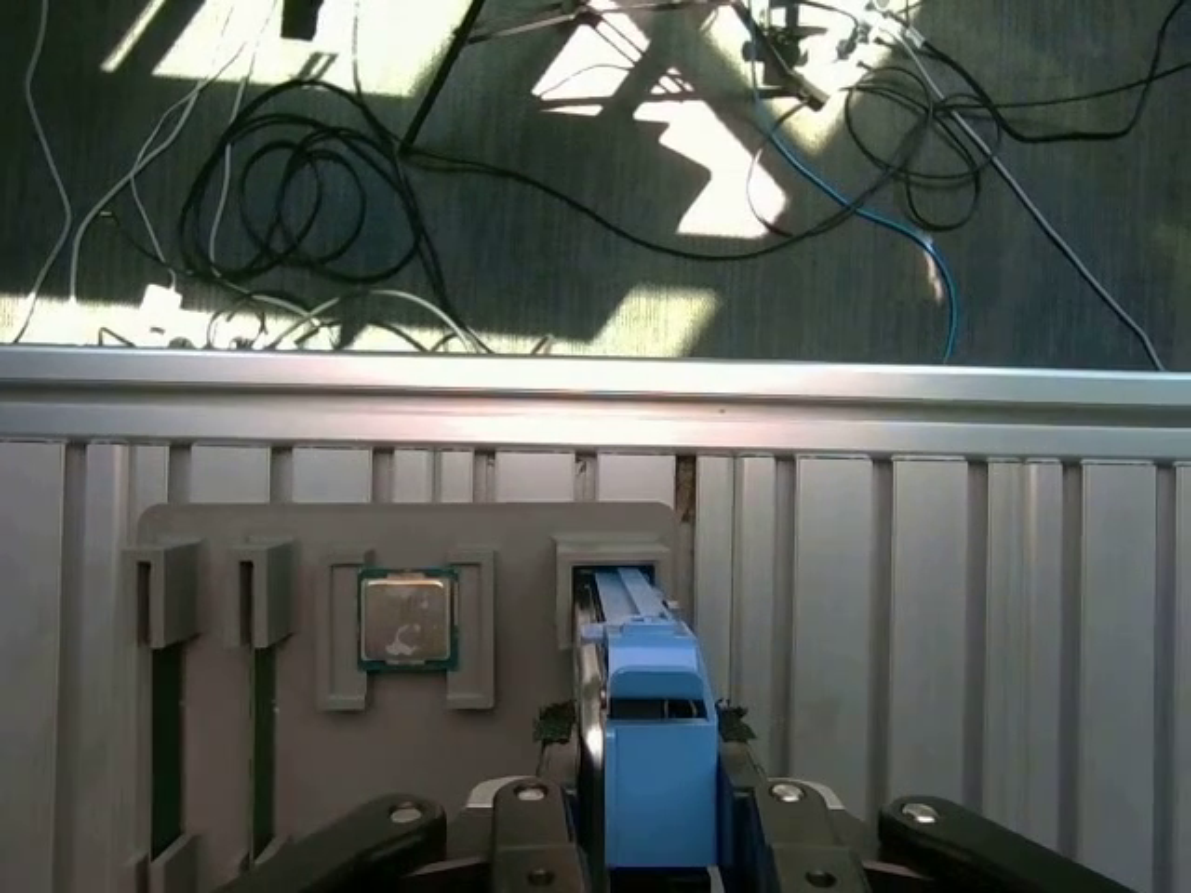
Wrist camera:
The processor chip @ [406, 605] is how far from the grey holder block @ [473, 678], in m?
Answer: 0.037 m
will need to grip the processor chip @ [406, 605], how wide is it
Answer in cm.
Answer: 3.4 cm
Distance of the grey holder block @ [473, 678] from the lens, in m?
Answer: 0.271 m
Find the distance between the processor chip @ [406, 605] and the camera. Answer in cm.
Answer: 26.7 cm
